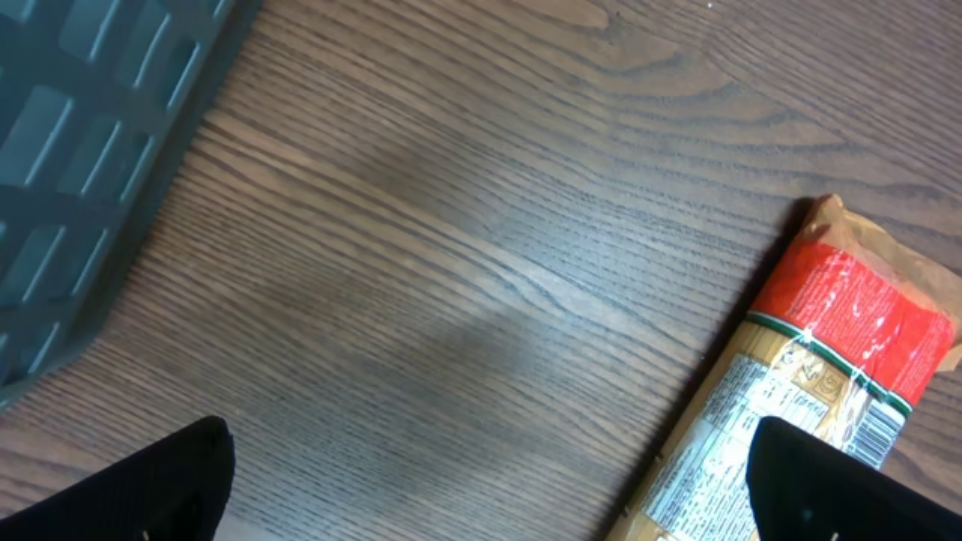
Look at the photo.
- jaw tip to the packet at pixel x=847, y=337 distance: 0.189 m
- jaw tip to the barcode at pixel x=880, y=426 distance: 0.207 m
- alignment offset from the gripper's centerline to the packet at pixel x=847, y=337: 0.154 m right, 0.043 m down
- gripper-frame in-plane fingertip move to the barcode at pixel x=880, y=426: 0.171 m right, 0.079 m down
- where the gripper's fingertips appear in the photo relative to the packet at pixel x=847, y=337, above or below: below
